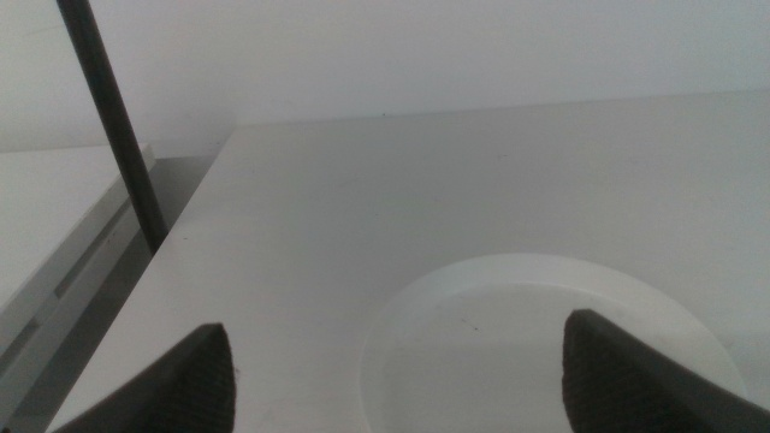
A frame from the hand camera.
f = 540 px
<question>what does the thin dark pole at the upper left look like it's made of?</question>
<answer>probably metal</answer>
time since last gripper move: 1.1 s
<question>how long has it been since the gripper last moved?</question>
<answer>1.1 s</answer>
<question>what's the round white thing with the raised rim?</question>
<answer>a plate</answer>
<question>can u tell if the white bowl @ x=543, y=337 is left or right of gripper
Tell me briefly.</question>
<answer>The lateral correction needed for the white bowl @ x=543, y=337 is to the right.</answer>
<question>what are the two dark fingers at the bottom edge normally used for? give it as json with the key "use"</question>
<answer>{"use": "gripping and picking up objects"}</answer>
